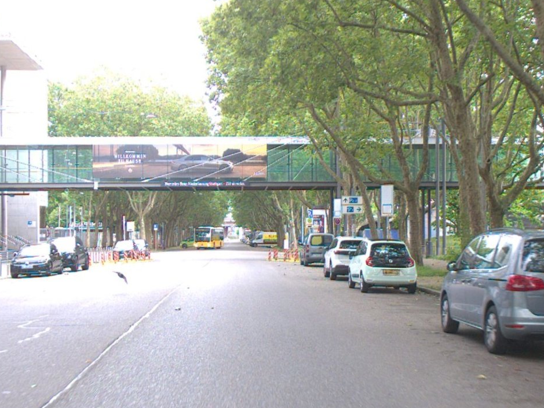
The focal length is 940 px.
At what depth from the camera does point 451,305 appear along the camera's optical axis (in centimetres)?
1608

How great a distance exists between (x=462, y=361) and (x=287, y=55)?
19.8 meters

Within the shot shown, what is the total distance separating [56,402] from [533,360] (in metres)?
6.58

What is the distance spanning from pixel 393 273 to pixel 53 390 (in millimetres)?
19028

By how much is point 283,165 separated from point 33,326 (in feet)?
160

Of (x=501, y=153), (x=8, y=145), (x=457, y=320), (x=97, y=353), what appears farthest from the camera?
(x=8, y=145)

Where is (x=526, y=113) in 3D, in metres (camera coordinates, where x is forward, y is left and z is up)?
(60.35, -16.38, 5.55)

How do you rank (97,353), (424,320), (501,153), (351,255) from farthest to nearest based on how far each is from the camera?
(501,153) → (351,255) → (424,320) → (97,353)

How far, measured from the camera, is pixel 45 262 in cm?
4181

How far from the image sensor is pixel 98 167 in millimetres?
64271

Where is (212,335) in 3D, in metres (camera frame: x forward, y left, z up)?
(14.60, 0.94, -1.97)

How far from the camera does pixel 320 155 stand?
57868 millimetres

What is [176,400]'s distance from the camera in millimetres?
8756

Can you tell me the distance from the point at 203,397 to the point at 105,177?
56.5 m

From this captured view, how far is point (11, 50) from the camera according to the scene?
63154mm

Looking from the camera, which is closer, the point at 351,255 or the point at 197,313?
the point at 197,313

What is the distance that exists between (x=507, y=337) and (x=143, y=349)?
5.01 m

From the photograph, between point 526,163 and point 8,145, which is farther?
point 8,145

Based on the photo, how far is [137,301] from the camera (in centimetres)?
2285

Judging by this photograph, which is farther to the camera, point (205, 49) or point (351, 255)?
point (205, 49)

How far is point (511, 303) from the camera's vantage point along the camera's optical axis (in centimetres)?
1269

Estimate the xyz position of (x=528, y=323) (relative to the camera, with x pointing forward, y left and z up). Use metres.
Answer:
(12.40, -3.42, -1.52)

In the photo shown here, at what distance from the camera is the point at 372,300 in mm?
24129
